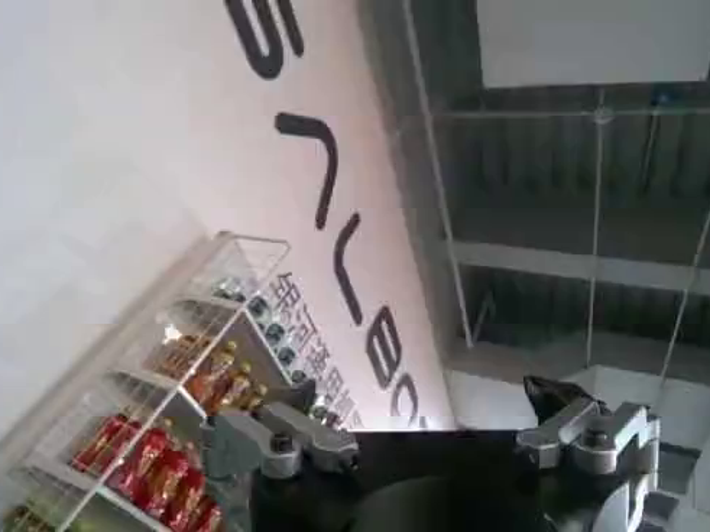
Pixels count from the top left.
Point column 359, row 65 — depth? ~1.77 m
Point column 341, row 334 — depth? ~1.93 m
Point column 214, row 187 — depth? ~1.26 m
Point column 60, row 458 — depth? ~0.92 m
